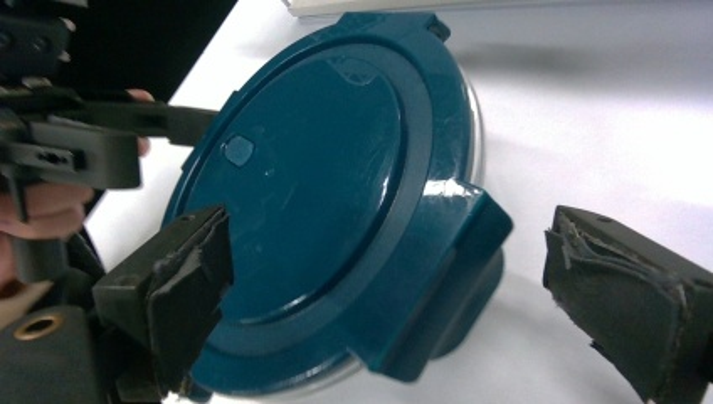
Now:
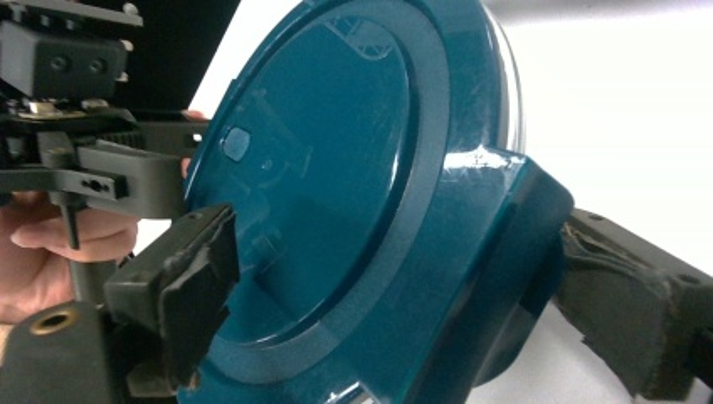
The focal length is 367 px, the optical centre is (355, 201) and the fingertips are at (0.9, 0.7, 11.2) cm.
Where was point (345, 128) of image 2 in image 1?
[344, 151]
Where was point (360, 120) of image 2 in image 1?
[358, 146]
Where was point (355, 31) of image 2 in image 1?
[355, 71]
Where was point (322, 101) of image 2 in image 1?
[323, 126]
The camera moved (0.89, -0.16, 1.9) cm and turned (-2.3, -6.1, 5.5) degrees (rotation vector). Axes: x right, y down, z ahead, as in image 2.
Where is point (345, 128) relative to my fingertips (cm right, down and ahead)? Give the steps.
Match in image 1: (344, 151)
Lens distortion: small
With the camera's turn undone = (344, 151) rotated by (2.3, 6.1, -5.5) degrees = (378, 135)
Shift in x = 378 - 345 = 33 px
Pixels from centre = 378 - 355 = 23 px
Depth = (focal length * move right - pixels from centre * move ahead) / shift = (367 * 0.89 - 23 * 1.9) / 33 = (326.63 - 43.7) / 33 = 282.93 / 33 = 8.6 cm
Right of the camera = (x - centre x) * depth / focal length = (345 - 355) * 8.6 / 367 = -0.2 cm
Down from the camera = (y - centre y) * depth / focal length = (128 - 201) * 8.6 / 367 = -1.7 cm
Offset = (right, down, depth) - fingertips = (-0.2, -1.7, 8.6) - (0.9, 0.7, 11.2) = (-1.1, -2.4, -2.6) cm
Would closing now pinch that exact spot? no
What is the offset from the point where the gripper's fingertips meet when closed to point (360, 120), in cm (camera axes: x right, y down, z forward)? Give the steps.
Match in image 1: (358, 146)
Lens distortion: small
With the camera's turn undone = (358, 146) rotated by (2.3, 6.1, -5.5) degrees = (391, 129)
Shift in x = 391 - 360 = 31 px
Pixels from centre = 391 - 355 = 36 px
Depth = (focal length * move right - pixels from centre * move ahead) / shift = (367 * 0.89 - 36 * 1.9) / 31 = (326.63 - 68.4) / 31 = 258.23 / 31 = 8.3 cm
Right of the camera = (x - centre x) * depth / focal length = (360 - 355) * 8.3 / 367 = 0.1 cm
Down from the camera = (y - centre y) * depth / focal length = (120 - 201) * 8.3 / 367 = -1.8 cm
Offset = (right, down, depth) - fingertips = (0.1, -1.8, 8.3) - (0.9, 0.7, 11.2) = (-0.8, -2.5, -2.9) cm
Would closing now pinch that exact spot? no
